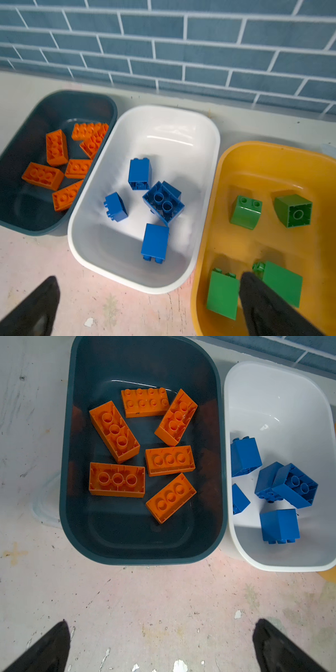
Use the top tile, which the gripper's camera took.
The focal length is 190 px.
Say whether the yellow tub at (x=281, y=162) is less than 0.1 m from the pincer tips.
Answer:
no
